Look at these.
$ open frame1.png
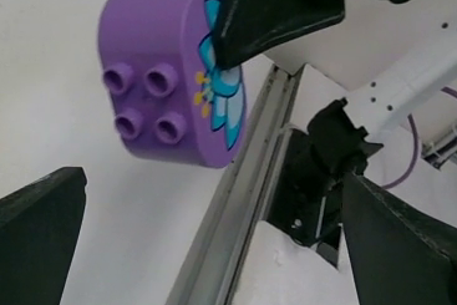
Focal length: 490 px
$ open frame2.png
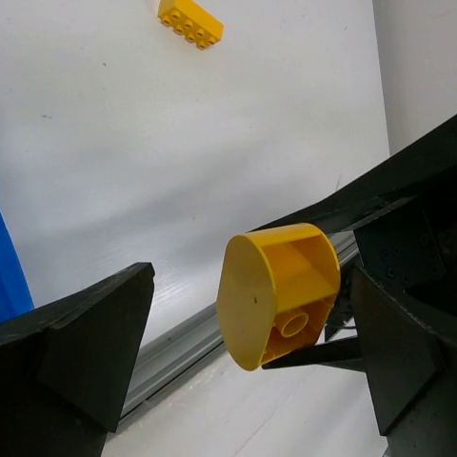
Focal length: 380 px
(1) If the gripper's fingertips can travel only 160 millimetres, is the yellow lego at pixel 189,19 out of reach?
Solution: yep
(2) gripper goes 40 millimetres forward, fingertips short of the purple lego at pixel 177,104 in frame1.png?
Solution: nope
